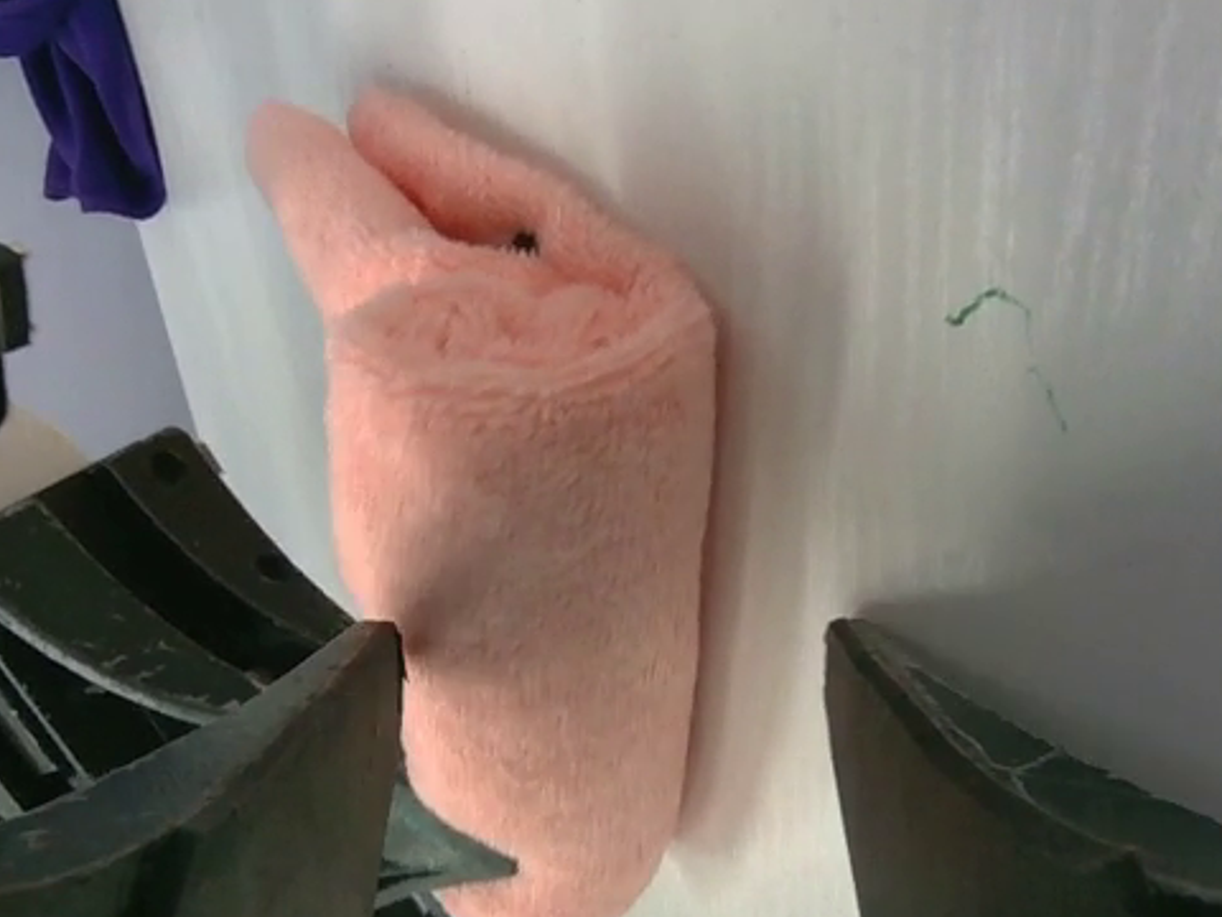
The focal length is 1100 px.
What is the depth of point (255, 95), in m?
0.321
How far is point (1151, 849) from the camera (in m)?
0.074
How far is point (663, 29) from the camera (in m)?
0.145
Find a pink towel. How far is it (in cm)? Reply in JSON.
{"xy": [520, 322], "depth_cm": 15.7}
